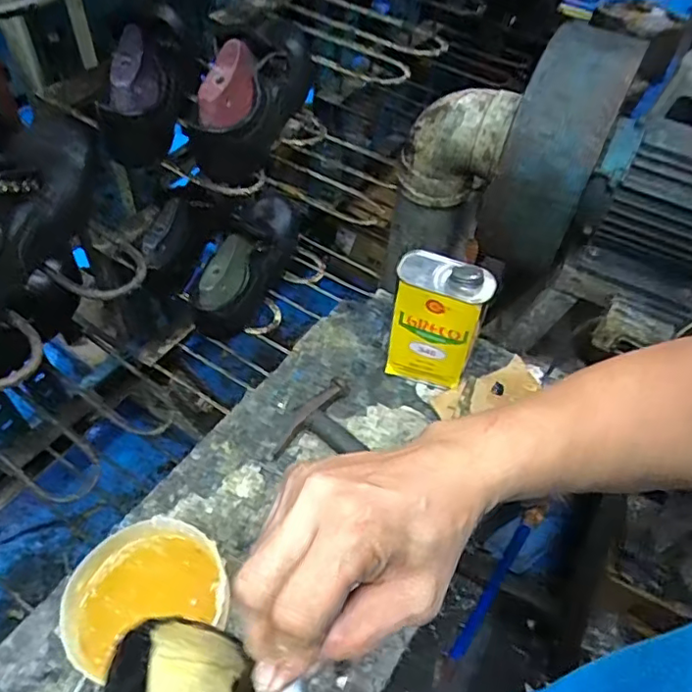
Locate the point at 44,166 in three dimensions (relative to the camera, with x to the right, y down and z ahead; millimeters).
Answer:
(-288, -172, 558)

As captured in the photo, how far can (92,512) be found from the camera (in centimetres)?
137.0

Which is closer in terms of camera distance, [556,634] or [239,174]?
[239,174]

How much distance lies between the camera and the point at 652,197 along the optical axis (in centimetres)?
67.9

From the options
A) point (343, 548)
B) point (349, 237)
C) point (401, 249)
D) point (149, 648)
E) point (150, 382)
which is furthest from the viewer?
point (349, 237)

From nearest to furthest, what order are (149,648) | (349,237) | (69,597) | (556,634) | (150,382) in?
1. (149,648)
2. (69,597)
3. (556,634)
4. (150,382)
5. (349,237)

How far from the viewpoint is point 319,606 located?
0.246m

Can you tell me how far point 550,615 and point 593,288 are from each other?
2.551 ft

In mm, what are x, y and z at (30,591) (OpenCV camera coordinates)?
(-702, 547, 1299)

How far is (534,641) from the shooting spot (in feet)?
4.055

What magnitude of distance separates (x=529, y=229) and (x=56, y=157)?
1.801 feet

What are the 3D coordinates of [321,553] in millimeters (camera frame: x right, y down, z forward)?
(-11, 90, 252)

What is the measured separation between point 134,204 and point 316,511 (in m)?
0.866

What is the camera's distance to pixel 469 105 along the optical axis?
75.9 cm

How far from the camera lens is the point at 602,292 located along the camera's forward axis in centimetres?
76.9

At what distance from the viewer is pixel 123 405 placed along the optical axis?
1421 millimetres

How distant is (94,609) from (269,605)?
1.321ft

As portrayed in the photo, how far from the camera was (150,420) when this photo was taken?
1438mm

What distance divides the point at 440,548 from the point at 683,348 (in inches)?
8.69

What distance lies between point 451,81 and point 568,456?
1.204 meters

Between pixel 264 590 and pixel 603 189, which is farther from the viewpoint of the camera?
pixel 603 189

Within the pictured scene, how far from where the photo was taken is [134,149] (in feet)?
2.230

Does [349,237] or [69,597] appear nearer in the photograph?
[69,597]
